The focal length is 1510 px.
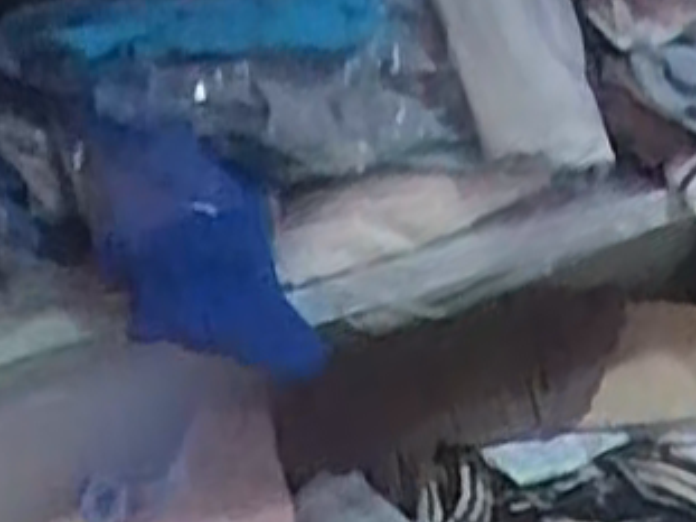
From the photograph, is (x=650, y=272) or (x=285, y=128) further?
(x=650, y=272)

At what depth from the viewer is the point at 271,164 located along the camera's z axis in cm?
110.4

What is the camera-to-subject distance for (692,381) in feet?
4.993

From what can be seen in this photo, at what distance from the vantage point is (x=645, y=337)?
1521mm

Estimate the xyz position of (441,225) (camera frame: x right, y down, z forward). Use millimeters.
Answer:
(74, -28, 1195)

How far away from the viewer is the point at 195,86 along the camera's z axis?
1054 mm

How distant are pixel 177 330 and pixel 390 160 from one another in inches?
9.15

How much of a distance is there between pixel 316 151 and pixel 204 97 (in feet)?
0.378

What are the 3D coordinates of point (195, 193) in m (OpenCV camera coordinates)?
(-0.103, -0.046, 1.048)

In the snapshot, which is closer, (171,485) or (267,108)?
(267,108)

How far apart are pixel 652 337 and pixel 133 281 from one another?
68.2 cm

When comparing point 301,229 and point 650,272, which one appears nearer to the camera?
point 301,229

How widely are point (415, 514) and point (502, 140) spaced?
0.412 meters

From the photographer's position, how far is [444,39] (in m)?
1.252

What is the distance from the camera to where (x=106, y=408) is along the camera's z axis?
1.313 meters

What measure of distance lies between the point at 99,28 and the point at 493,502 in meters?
0.606

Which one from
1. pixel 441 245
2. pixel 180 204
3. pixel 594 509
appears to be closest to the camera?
pixel 180 204

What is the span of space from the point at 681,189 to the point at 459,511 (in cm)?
38.6

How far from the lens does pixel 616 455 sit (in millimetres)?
1464

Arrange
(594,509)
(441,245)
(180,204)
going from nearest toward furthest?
(180,204) → (441,245) → (594,509)

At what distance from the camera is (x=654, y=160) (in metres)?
1.266

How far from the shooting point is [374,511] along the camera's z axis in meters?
1.455

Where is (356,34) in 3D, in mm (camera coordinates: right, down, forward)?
(7, -175, 1180)
